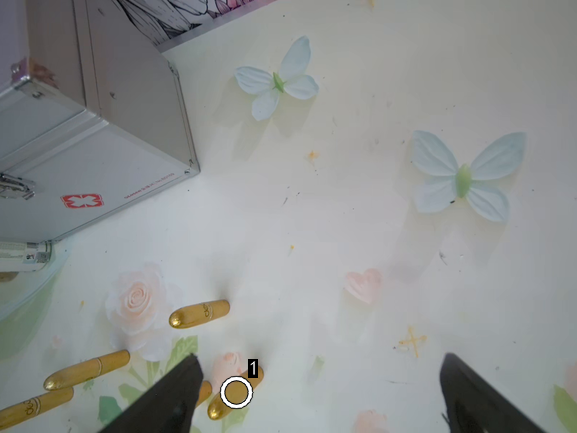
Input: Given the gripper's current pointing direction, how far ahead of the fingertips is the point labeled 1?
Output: 65 mm
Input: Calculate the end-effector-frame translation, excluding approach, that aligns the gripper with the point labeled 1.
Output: left 74 mm / down 126 mm
